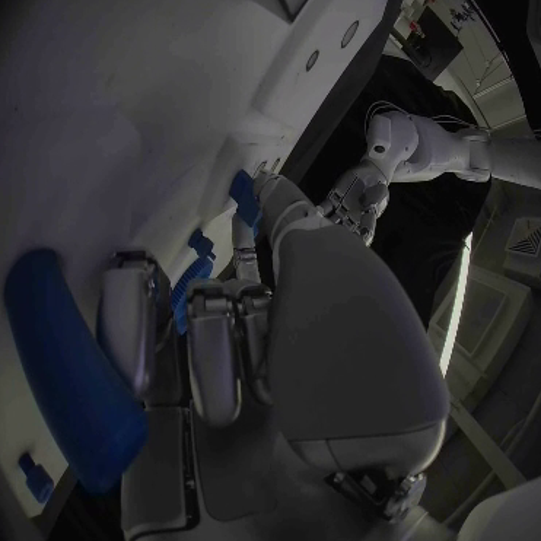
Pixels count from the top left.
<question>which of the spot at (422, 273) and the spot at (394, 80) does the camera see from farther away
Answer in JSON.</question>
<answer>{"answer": "spot at (422, 273)"}</answer>
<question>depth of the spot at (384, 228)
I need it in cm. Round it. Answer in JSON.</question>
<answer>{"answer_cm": 99}</answer>
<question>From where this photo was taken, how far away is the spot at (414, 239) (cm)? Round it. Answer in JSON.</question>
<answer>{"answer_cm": 99}</answer>
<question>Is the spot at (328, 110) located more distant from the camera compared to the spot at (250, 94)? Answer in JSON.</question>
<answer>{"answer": true}</answer>
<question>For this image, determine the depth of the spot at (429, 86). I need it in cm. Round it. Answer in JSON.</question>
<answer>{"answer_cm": 78}</answer>
